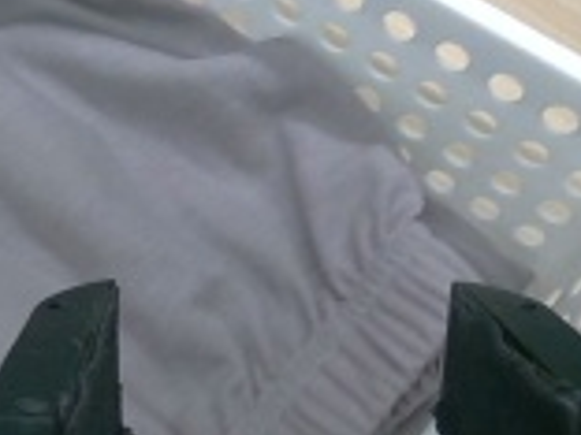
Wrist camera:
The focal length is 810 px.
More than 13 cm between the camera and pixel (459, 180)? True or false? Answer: true
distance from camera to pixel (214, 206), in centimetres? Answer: about 23.2 cm
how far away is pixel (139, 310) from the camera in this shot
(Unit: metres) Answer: about 0.215 m
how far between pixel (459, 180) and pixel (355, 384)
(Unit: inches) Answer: about 2.7 in
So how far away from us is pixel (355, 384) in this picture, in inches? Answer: about 8.3 in
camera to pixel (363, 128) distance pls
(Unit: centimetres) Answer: about 23.7 cm
